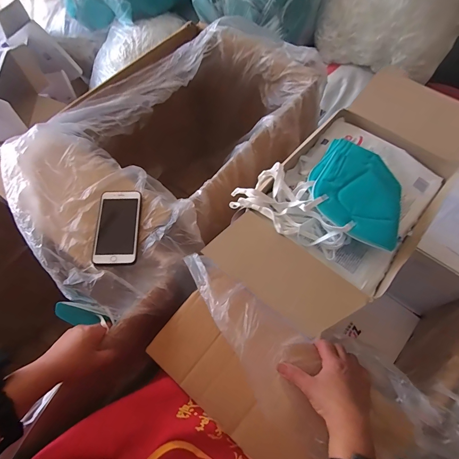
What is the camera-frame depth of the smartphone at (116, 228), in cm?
57.4
